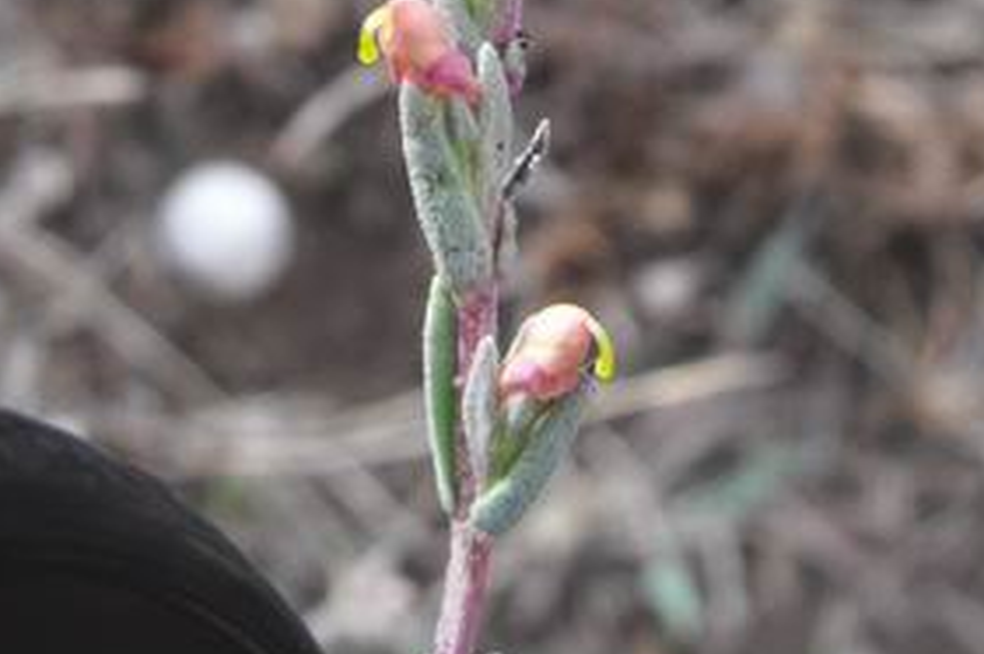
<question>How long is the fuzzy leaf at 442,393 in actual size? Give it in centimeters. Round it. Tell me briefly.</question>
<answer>around 1 cm</answer>
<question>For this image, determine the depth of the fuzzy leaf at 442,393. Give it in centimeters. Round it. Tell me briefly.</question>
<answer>That's 18 cm.</answer>
